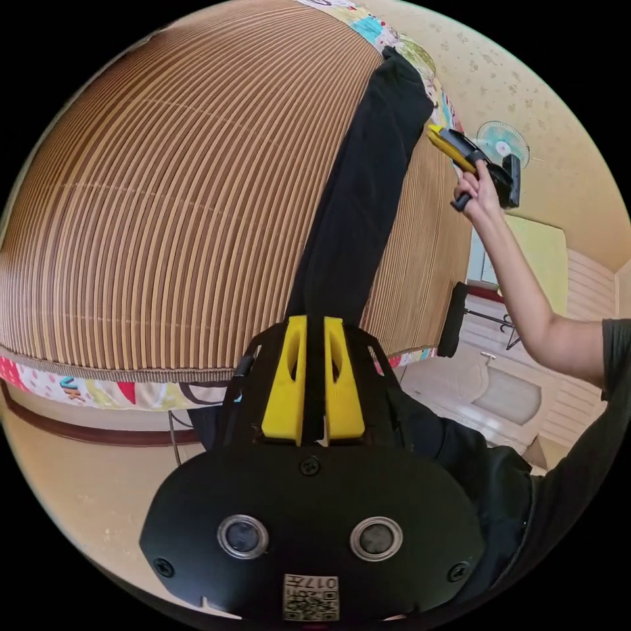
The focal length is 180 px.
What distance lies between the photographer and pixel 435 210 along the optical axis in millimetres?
475

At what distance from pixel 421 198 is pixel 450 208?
1.089 ft

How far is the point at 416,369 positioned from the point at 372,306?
2.841 metres

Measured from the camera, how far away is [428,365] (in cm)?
251.3

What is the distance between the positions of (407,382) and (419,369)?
0.340 meters

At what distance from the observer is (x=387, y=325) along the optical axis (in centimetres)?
43.2

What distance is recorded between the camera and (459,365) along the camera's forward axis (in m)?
2.148

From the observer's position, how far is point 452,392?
2.224 m

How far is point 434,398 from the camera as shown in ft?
8.057

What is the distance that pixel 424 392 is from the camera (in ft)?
8.505

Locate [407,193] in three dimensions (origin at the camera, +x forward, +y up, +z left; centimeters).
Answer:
(36.1, 31.4, -21.8)

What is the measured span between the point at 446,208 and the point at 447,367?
2.508 m

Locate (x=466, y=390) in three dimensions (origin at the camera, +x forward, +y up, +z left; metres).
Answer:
(2.054, -1.013, -2.142)

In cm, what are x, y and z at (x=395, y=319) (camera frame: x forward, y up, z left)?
(45.0, 0.3, -19.6)

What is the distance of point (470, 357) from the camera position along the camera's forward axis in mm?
2021

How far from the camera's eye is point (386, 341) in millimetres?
445
